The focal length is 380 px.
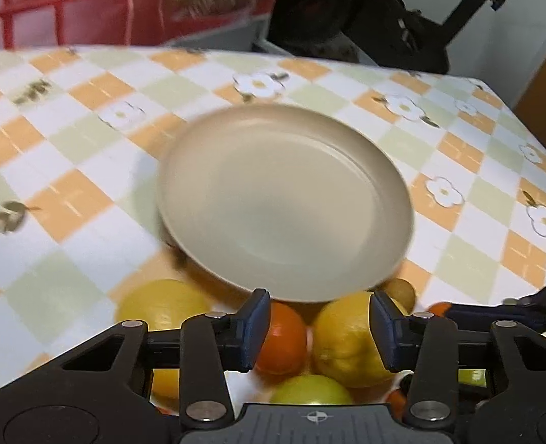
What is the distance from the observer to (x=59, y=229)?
0.25 meters

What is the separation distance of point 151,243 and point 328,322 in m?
0.14

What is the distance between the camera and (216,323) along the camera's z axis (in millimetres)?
108

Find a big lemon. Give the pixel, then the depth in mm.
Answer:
(350, 342), 181 mm

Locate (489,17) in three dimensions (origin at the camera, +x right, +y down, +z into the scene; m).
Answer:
(0.778, -0.759, 1.087)

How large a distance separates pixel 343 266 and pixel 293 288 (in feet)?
0.15

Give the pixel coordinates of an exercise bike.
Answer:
(391,22)

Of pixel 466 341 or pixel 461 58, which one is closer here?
pixel 466 341

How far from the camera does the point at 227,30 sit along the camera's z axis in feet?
3.73

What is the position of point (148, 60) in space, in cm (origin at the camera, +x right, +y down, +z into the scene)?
(-15.0, -18.6, 40.3)

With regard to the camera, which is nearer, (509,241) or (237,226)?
(237,226)

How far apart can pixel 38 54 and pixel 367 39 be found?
1123mm

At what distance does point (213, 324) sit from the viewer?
0.350 feet

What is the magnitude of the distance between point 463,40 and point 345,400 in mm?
1471

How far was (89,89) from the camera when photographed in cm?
35.2

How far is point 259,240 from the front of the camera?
10.67 inches

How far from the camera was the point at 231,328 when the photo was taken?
0.11m

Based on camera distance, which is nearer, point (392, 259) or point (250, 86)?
point (392, 259)

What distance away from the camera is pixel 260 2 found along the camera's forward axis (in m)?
1.15
